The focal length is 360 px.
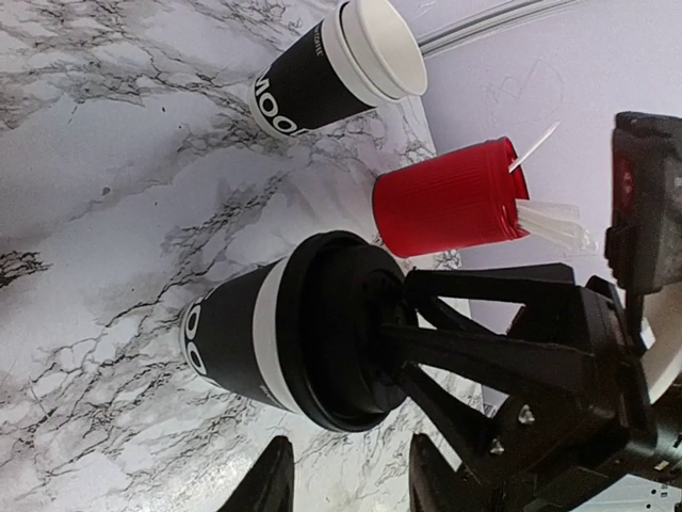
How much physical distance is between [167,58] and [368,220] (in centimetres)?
25.1

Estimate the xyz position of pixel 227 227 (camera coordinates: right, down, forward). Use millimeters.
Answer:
(-84, -25, 242)

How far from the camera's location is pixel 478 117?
592mm

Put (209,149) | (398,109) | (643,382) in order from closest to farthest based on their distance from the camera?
(643,382)
(209,149)
(398,109)

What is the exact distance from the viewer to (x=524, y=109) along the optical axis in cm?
53.9

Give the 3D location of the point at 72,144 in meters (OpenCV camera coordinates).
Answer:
(-0.158, -0.068, 0.159)

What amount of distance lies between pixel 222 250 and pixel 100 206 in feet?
0.289

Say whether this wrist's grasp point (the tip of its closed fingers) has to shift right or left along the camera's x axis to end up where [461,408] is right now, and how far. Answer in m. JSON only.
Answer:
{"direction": "right", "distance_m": 0.044}

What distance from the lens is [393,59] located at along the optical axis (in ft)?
0.672

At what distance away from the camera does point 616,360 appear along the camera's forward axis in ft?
0.332

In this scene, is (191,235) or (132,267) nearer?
(132,267)

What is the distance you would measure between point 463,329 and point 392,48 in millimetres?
181

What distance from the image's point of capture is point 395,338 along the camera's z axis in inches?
5.04

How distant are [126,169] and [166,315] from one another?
9.3cm

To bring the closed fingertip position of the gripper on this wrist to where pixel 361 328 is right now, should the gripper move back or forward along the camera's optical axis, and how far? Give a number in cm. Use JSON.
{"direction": "forward", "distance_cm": 3.9}

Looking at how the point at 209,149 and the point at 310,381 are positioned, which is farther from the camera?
the point at 209,149

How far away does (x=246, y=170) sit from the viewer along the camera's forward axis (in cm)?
26.2

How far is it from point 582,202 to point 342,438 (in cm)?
51.5

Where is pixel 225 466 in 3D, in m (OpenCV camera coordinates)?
(-0.081, 0.135, 0.204)

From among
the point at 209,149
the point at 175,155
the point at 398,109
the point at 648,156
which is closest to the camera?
the point at 648,156

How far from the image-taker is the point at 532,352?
0.347ft

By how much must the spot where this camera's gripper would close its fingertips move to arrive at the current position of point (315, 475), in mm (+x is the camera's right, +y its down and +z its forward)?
(-27, 123, 171)

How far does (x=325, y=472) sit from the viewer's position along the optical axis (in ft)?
0.894

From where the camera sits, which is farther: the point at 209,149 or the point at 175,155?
the point at 209,149

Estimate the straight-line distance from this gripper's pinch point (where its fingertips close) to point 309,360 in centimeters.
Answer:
3.9

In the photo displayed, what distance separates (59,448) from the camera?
0.420 ft

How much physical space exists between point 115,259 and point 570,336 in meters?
0.229
